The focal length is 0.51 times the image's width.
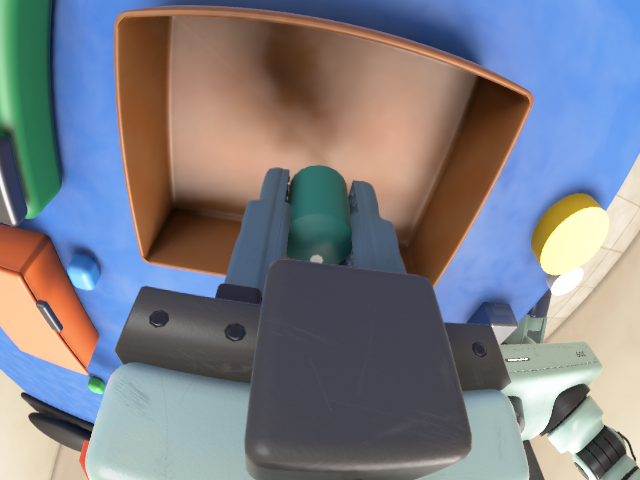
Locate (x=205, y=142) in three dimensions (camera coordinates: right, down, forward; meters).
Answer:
(-0.069, -0.059, 0.182)

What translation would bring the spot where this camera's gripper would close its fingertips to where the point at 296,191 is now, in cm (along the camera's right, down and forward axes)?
(-0.8, 0.0, -2.3)

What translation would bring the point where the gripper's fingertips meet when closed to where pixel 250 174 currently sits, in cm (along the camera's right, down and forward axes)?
(-4.2, -2.1, 4.1)

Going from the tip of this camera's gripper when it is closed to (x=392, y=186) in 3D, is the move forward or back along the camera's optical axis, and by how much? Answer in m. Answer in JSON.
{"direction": "forward", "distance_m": 0.046}

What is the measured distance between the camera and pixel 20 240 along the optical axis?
0.214 meters

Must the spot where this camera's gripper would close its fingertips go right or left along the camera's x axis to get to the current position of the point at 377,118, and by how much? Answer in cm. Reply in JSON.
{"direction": "right", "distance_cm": 3.4}

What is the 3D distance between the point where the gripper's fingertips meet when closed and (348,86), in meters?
0.065

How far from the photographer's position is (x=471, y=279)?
26.7cm

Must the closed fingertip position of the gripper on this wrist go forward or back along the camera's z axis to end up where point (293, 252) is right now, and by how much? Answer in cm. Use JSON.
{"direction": "back", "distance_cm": 3.3}

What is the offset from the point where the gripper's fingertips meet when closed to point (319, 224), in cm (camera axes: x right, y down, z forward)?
(0.2, 1.5, -4.0)

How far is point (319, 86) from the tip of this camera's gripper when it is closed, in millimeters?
63

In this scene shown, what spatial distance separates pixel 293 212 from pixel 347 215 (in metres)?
0.021

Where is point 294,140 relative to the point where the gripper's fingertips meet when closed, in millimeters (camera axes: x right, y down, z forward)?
(-13, -38, 26)

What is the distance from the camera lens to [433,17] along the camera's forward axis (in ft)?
0.446

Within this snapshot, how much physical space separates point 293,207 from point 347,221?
2.2 cm

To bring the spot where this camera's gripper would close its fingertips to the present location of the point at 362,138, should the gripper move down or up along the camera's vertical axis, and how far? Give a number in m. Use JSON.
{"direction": "up", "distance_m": 0.039}

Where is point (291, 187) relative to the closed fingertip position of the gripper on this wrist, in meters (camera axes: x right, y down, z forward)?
(-0.011, -0.003, -0.014)

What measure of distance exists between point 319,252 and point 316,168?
4.2cm

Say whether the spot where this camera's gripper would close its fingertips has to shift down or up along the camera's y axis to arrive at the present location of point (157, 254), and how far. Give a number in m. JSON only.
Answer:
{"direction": "down", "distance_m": 0.029}

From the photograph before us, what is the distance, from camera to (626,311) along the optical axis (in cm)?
121.7
